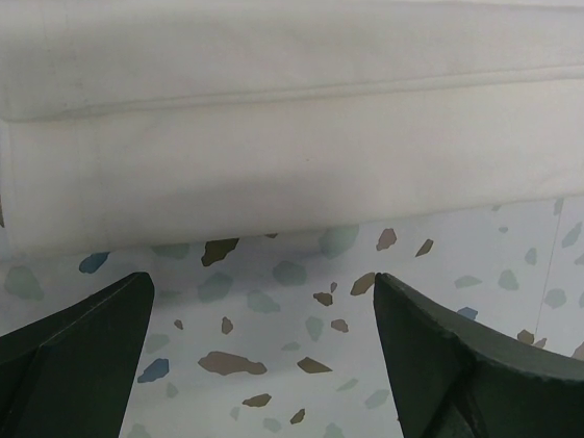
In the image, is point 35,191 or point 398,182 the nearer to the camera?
point 35,191

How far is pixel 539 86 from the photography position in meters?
0.169

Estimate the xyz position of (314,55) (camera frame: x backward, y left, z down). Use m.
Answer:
(-0.143, -0.008, -0.058)

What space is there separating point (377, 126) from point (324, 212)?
0.040 meters

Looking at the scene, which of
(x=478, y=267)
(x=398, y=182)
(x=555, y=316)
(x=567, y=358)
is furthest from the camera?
(x=555, y=316)

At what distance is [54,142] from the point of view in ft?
0.436

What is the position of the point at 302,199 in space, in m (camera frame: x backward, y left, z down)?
(-0.162, -0.004, -0.008)

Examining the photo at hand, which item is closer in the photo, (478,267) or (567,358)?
(567,358)

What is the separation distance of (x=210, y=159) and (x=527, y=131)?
0.135 metres

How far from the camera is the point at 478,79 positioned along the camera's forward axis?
0.529 feet

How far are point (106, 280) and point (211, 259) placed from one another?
0.134 feet

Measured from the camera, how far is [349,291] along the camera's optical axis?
0.600 feet

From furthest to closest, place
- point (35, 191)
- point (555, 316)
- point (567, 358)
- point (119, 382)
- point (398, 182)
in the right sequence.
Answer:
point (555, 316) > point (398, 182) > point (35, 191) > point (119, 382) > point (567, 358)

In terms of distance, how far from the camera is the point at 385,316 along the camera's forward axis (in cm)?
13.2

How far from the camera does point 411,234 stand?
0.591 ft

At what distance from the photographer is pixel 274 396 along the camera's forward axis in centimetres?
19.5

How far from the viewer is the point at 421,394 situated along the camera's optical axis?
0.331ft

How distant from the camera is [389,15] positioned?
0.144m

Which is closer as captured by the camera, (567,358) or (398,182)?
(567,358)

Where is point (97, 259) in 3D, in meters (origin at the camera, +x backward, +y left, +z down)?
(-0.151, 0.073, 0.015)

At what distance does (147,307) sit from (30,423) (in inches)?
2.61

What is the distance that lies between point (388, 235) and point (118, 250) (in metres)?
0.111

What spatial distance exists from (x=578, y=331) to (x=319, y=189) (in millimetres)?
182
